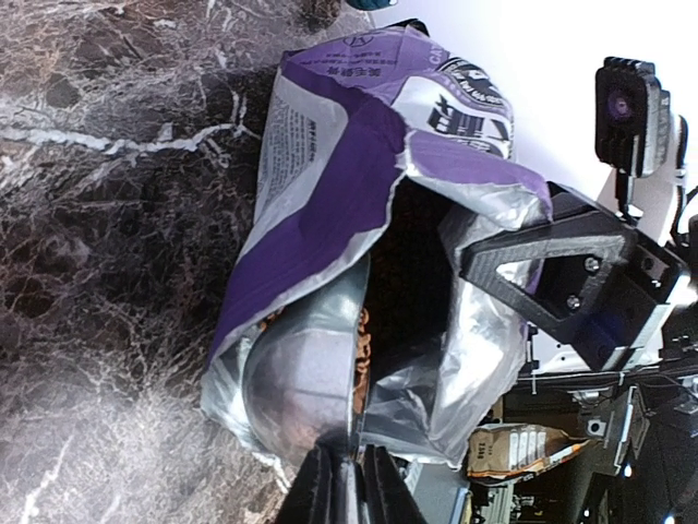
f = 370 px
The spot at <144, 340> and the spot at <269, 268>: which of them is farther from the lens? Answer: spot at <144, 340>
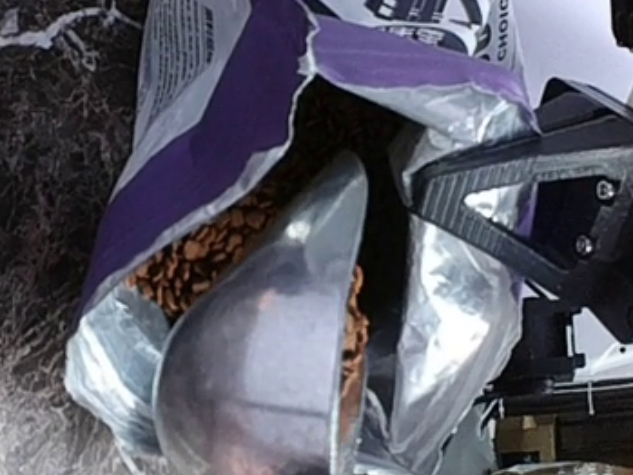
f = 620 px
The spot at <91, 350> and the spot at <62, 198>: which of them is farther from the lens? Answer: spot at <62, 198>
